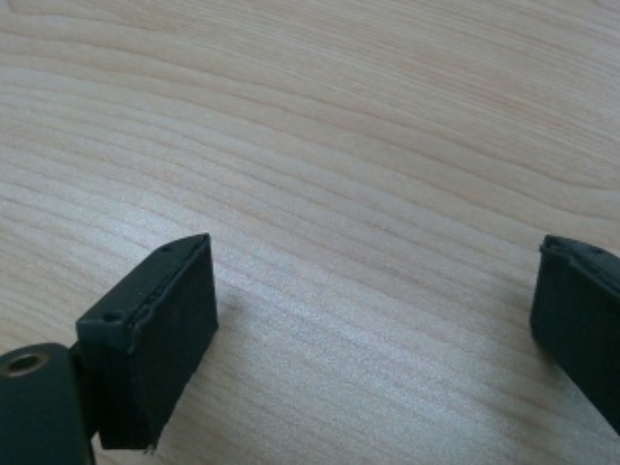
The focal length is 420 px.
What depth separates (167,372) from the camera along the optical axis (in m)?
0.070

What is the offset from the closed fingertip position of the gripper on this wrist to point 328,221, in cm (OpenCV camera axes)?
(-1.1, -0.9, 0.5)

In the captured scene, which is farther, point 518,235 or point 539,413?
point 518,235

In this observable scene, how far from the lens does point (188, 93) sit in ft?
0.470

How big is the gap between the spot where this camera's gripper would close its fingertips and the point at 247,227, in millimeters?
35

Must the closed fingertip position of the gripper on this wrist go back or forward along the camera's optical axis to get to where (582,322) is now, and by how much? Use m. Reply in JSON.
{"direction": "back", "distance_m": 0.041}

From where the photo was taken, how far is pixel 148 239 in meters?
0.117

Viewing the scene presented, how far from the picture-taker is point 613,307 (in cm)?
6.3

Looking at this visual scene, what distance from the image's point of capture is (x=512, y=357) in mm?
97

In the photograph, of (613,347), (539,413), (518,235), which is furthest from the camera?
(518,235)

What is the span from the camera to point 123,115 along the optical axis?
5.50 inches

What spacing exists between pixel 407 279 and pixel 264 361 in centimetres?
4.1

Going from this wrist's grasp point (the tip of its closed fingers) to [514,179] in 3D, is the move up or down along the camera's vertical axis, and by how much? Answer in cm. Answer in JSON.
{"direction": "up", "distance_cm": 2.2}

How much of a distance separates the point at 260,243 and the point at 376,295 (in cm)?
3.4

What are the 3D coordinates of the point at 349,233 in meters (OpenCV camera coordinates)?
(0.011, 0.000, 0.115)

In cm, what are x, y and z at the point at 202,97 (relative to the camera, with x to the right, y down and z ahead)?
(-3.5, -4.5, 14.2)

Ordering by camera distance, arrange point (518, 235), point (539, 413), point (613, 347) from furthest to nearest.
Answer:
point (518, 235), point (539, 413), point (613, 347)

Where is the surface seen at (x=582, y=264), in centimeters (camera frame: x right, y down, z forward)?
(4.8, 0.6, 7.2)

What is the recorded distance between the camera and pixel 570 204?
11.5cm

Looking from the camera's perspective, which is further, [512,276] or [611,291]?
[512,276]

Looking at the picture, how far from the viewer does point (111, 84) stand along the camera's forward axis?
0.147 metres

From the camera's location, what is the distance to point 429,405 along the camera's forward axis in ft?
0.306

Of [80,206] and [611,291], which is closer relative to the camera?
[611,291]

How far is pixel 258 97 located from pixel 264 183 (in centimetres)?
3.4

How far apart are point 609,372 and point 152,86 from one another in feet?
0.488

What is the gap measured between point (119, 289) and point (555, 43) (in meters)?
0.162

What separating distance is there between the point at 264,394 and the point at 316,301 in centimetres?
2.5
